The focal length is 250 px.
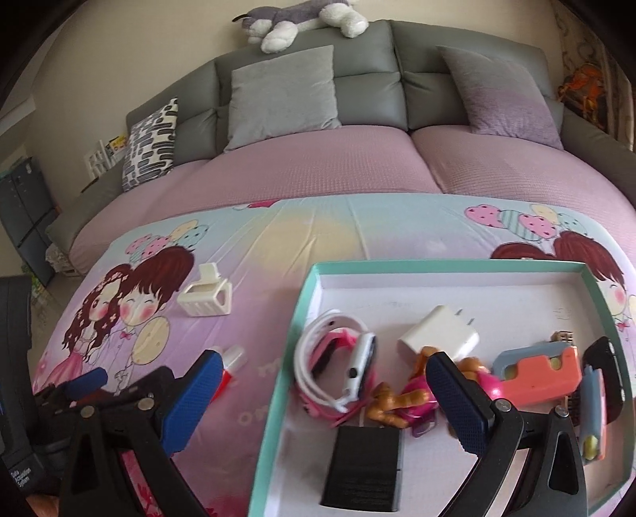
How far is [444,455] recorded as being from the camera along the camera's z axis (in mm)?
109

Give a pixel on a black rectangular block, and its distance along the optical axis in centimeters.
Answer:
[363,467], 9.8 centimeters

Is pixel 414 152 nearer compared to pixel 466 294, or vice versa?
pixel 466 294

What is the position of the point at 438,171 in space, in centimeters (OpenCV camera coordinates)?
(24.0, -22.6, 42.8)

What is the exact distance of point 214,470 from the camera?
0.13 metres

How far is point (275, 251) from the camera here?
0.27 metres

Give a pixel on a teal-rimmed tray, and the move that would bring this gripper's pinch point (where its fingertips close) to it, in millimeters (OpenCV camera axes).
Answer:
(438, 266), offset (94, -48, 56)

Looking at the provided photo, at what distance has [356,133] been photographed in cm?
60.0

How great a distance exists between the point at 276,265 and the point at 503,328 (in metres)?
0.23

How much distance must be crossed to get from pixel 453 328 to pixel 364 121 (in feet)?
2.65

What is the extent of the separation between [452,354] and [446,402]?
0.06 meters

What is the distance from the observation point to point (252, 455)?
13.5 centimetres

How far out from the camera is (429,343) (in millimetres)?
140

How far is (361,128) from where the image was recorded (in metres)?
0.65

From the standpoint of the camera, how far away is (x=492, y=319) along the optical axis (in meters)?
0.16

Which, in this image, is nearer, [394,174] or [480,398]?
[480,398]

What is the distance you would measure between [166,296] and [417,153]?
599 millimetres

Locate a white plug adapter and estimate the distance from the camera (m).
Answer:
(440, 333), 0.142 m

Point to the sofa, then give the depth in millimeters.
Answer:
(398,78), 641 millimeters

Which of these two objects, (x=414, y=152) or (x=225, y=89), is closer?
(x=414, y=152)

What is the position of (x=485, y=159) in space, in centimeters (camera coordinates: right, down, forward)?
(34.1, -25.3, 38.0)
